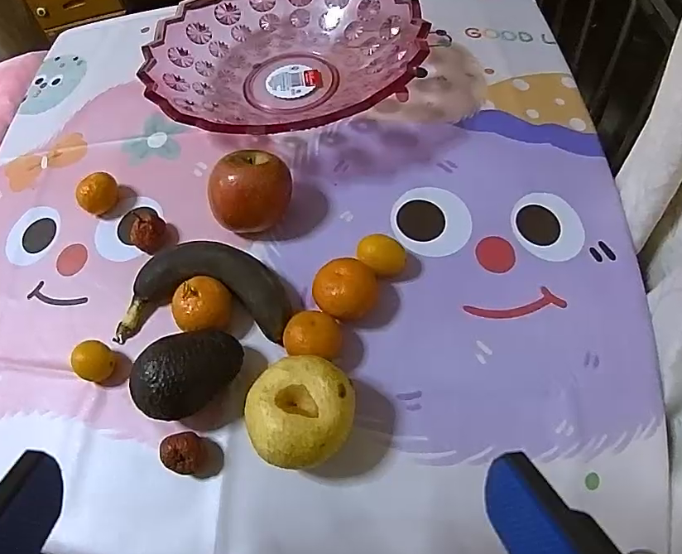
<question>Of pixel (411, 360) and pixel (482, 69), which is a longer way from the camera?
A) pixel (482, 69)
B) pixel (411, 360)</question>
<answer>A</answer>
<question>Which lies at a shorter distance from the camera: pixel (366, 485) or pixel (10, 551)?
A) pixel (366, 485)
B) pixel (10, 551)</question>
<answer>B</answer>
<question>i need the depth for pixel (499, 397)
A) 162 millimeters
B) 335 millimeters
C) 37 millimeters
D) 78 millimeters</question>
<answer>B</answer>
<question>Could you estimate how far pixel (659, 61) is from the camera?
A) 224 millimeters
B) 489 millimeters
C) 1064 millimeters</question>
<answer>B</answer>
<question>Could you estimate how far pixel (329, 353) is from the camera?
A) 331 millimeters
B) 204 millimeters</question>
<answer>A</answer>
